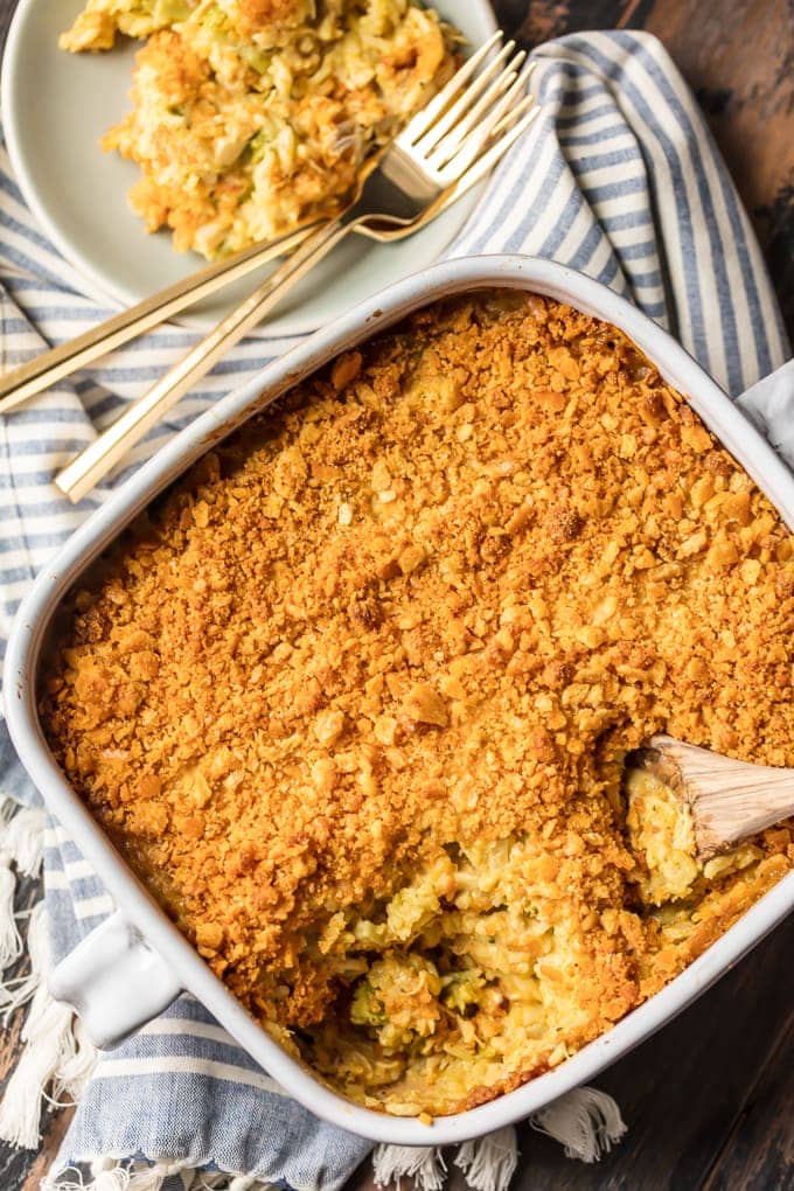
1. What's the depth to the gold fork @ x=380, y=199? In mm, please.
598 mm
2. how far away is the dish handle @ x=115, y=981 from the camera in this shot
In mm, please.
526 mm
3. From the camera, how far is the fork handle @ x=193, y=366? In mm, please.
588 mm
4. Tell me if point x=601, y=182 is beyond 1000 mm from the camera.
no
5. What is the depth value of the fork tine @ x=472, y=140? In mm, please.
589 mm
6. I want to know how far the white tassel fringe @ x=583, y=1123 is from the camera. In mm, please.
590 mm
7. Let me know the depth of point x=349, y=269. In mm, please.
610 mm
